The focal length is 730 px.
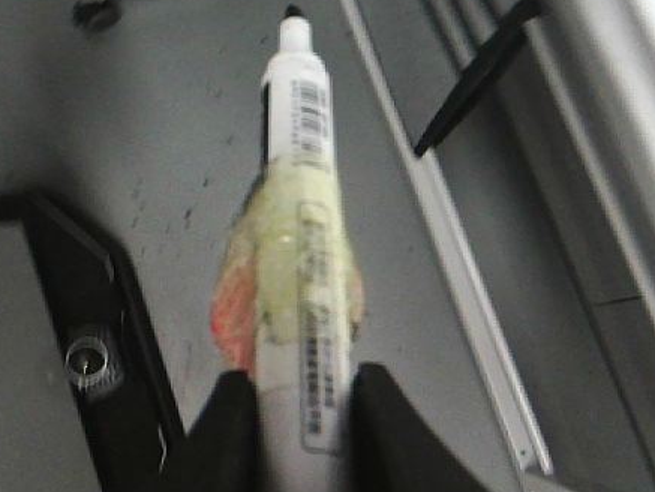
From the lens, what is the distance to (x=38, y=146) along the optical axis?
1.081m

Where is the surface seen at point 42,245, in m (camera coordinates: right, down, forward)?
(-0.368, -0.001, 0.943)

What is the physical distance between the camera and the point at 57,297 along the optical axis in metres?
0.929

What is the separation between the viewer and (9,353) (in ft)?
2.518

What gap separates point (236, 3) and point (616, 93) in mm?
950

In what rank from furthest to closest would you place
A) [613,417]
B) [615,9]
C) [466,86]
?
1. [613,417]
2. [466,86]
3. [615,9]

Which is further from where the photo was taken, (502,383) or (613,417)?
(613,417)

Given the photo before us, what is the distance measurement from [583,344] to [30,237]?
2.551ft

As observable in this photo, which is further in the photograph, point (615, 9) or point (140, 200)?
point (140, 200)

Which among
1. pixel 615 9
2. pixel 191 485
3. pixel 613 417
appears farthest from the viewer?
pixel 613 417

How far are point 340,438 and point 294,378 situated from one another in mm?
10

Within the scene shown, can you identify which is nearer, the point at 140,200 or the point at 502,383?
the point at 502,383

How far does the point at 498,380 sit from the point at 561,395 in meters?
0.443

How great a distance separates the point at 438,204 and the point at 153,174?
0.555 metres

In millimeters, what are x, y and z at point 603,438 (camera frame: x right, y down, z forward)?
(387, 270, 1058)

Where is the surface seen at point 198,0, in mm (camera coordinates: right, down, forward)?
(-202, -385, 1141)

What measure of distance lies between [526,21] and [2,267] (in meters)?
0.647

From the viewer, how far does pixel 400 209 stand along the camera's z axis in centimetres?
111.8

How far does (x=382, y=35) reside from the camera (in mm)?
641

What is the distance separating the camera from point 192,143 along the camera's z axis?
110.6 cm

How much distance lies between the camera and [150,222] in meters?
1.080

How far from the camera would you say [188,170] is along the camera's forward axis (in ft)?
3.604

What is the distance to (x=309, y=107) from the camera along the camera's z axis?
0.141 metres
